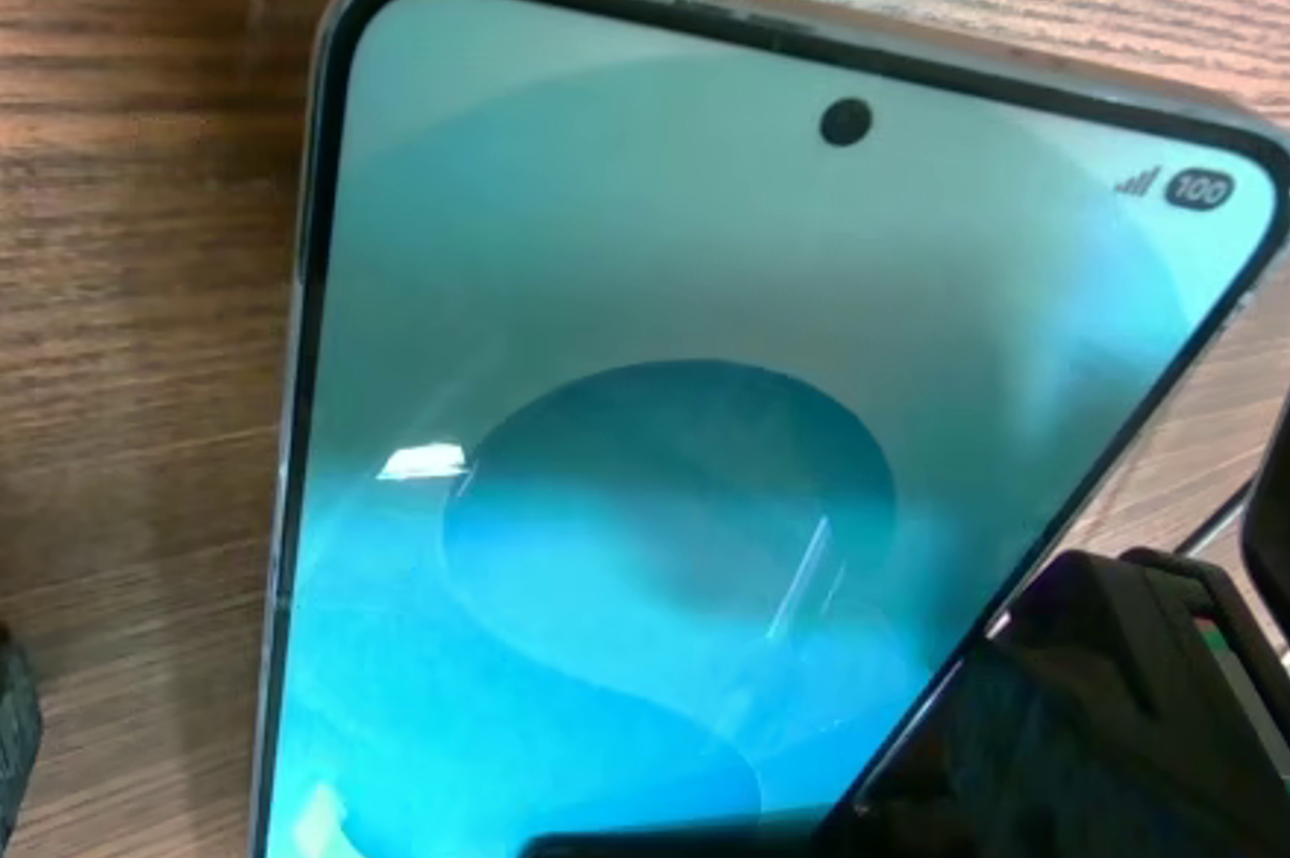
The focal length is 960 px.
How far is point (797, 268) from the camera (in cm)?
6.7
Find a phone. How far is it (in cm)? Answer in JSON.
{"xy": [777, 271], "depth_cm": 6.7}
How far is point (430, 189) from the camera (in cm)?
6.1
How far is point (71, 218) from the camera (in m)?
0.078
